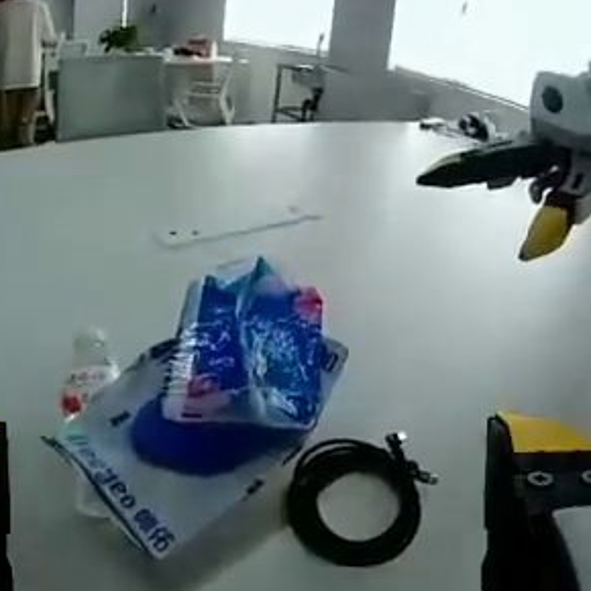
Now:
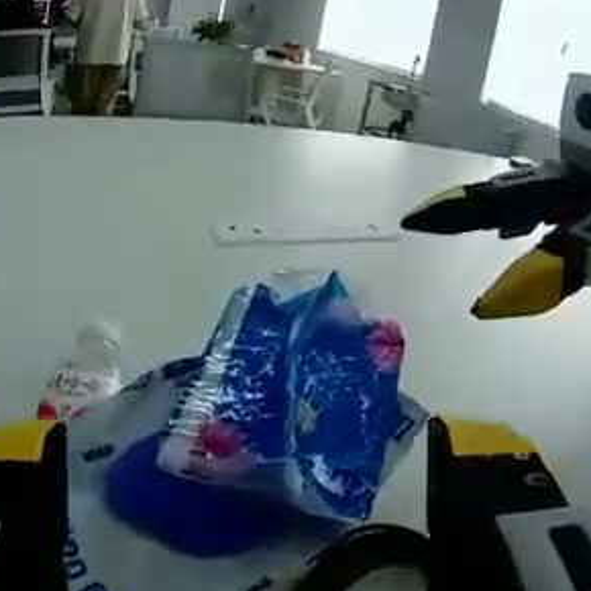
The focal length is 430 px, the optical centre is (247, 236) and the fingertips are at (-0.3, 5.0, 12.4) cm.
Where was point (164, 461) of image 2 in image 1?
[167, 413]
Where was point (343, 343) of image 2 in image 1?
[276, 308]
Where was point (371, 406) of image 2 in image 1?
[304, 349]
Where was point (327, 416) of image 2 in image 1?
[273, 361]
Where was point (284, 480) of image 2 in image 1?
[252, 407]
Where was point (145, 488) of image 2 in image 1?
[159, 434]
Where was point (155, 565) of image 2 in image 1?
[179, 488]
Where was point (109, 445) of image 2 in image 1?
[125, 411]
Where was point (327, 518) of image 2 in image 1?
[288, 428]
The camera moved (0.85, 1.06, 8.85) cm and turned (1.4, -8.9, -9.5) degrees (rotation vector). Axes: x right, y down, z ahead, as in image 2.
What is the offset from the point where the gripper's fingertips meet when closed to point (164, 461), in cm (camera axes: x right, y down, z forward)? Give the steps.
Same point in image 1: (167, 413)
Lens distortion: too large to triangulate
Depth by eye ~ 17.8 cm
Right of the camera ~ -3.9 cm
Down from the camera ~ 10.5 cm
Offset = (right, down, depth) - fingertips = (-3.9, 10.5, 17.8) - (-0.3, 5.0, 12.4) = (-3.6, 5.5, 5.4) cm
Would the fingertips close on that exact spot? no
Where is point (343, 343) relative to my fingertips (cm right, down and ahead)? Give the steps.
Same point in image 1: (276, 308)
Lens distortion: too large to triangulate
Depth by eye ~ 23.4 cm
Right of the camera ~ 5.5 cm
Down from the camera ~ 6.1 cm
Offset = (right, down, depth) - fingertips = (5.5, 6.1, 23.4) - (-0.3, 5.0, 12.4) = (5.8, 1.1, 11.0) cm
Would the fingertips close on that exact spot? no
